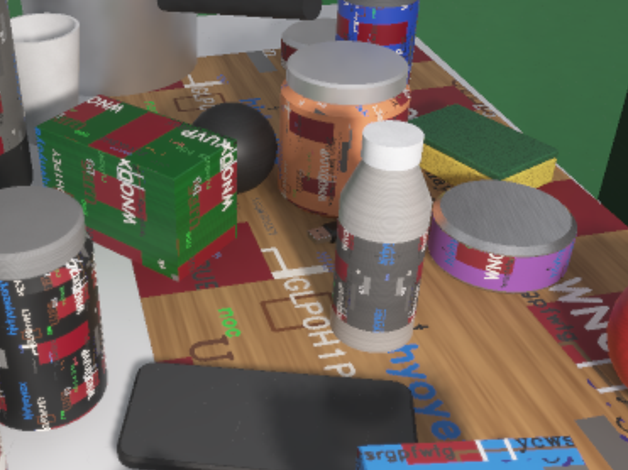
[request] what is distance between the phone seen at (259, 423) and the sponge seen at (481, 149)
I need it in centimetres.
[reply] 30.0 centimetres
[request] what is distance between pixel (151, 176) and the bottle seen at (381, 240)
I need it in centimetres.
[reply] 14.4 centimetres
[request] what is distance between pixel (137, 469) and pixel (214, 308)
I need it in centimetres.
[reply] 13.0 centimetres
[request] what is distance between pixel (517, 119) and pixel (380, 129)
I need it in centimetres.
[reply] 234.8 centimetres
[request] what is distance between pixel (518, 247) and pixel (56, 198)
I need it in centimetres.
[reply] 27.2 centimetres
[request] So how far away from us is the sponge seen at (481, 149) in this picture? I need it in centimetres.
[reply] 63.1 centimetres
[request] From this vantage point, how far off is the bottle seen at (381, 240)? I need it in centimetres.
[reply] 44.0 centimetres
